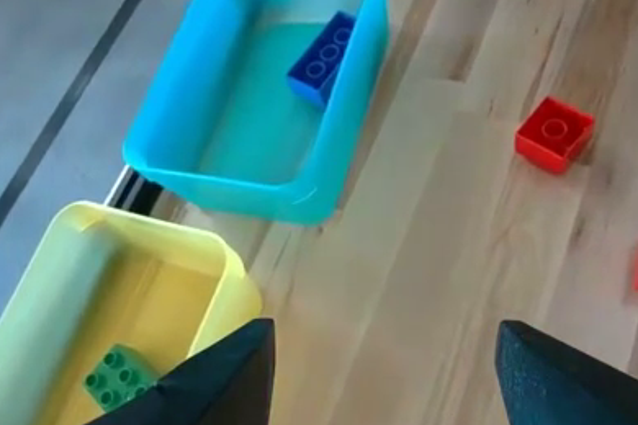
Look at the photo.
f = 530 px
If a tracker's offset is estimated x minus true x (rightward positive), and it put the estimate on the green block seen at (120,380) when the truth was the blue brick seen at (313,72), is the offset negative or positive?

Negative.

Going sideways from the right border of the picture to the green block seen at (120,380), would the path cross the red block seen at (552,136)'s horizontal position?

Yes.

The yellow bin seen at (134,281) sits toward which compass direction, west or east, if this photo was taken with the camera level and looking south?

East.

